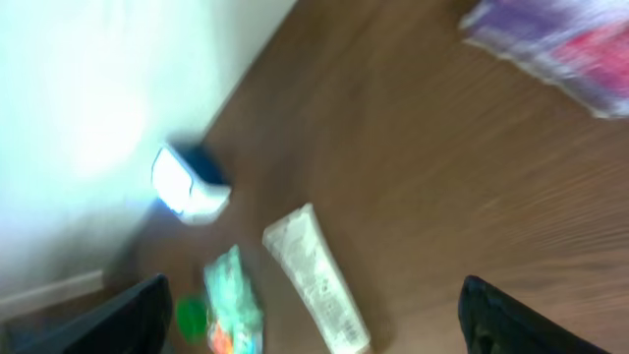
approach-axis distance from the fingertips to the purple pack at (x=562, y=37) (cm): 18
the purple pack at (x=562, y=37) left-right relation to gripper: right
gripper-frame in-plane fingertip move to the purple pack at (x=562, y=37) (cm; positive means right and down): [18, -7]
